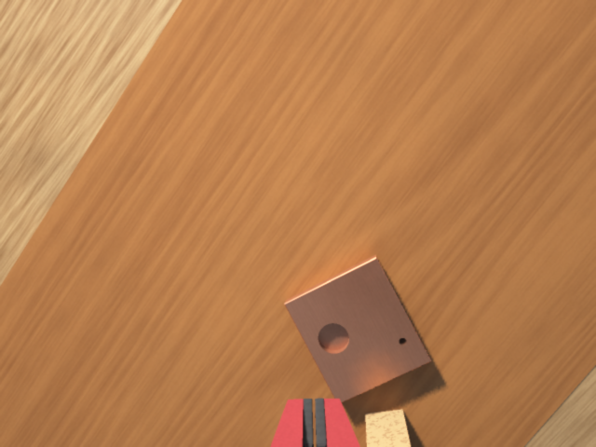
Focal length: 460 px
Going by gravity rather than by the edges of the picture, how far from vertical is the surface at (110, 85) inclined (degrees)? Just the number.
90
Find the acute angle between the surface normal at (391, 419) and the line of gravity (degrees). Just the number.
90
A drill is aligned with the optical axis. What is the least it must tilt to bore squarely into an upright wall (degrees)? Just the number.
82
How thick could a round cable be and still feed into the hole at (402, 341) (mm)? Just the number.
4
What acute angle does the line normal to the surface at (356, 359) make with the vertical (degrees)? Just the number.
0
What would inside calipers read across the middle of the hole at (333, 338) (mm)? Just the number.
17
